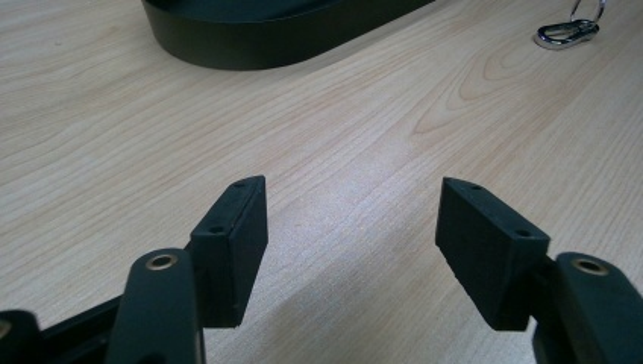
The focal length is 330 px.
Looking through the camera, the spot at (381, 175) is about 15.9 cm away.
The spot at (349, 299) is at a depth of 12.2 cm.
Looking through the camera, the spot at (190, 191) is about 15.1 cm away.
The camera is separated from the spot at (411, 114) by 18.7 cm.
